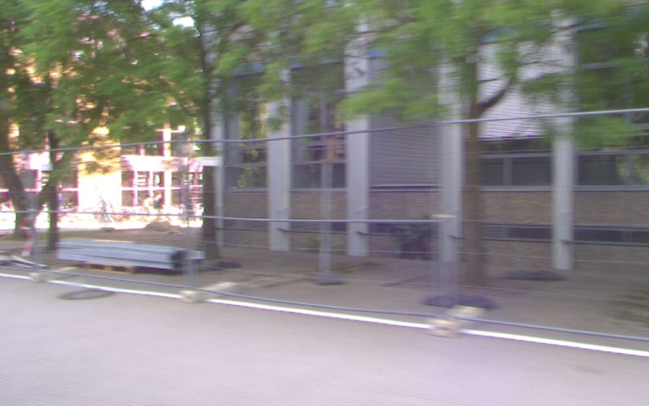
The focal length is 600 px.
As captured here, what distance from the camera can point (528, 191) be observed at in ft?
45.1

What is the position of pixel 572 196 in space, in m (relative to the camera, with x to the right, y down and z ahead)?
(5.58, -0.14, 13.11)

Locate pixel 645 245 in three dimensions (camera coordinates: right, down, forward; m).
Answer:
(6.81, 0.86, 12.25)

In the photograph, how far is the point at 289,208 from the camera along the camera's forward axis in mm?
17911

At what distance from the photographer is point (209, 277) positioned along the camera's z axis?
9812 millimetres

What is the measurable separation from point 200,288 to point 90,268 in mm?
3168

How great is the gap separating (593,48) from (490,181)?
22.9ft

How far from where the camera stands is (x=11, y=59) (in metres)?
13.1

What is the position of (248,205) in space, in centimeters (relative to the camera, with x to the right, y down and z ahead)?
(-229, 6, 1881)

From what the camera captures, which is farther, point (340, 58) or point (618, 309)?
point (340, 58)

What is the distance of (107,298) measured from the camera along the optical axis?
8415 mm

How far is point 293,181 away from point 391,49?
12240mm

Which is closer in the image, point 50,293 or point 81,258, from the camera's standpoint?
point 50,293

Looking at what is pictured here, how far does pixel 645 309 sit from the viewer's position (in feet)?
21.5

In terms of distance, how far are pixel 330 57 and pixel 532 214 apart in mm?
8035

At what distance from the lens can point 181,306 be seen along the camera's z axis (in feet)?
25.1

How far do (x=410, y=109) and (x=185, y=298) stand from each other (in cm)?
385

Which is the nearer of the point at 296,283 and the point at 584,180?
the point at 296,283

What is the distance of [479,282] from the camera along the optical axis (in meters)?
8.54

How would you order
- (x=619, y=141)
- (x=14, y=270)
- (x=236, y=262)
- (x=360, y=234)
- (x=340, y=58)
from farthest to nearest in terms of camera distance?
(x=360, y=234) > (x=236, y=262) > (x=14, y=270) > (x=340, y=58) > (x=619, y=141)

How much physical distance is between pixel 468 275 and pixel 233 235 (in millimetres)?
11649

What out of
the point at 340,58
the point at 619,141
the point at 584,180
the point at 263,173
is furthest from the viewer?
the point at 263,173

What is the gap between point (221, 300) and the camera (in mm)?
7942
